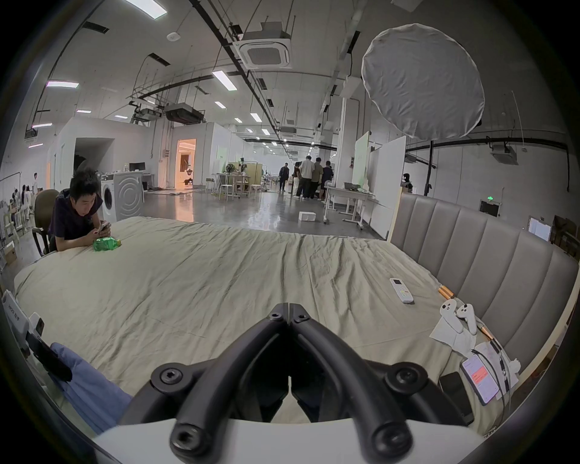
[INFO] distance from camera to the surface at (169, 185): 6.32 m
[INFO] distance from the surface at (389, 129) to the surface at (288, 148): 4.53 m
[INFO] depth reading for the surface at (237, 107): 6.16 m
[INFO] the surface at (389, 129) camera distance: 5.59 m
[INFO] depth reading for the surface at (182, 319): 0.32 m
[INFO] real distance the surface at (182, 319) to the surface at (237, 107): 8.48 m
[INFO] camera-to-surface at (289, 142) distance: 6.97 m
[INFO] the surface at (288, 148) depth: 7.03 m
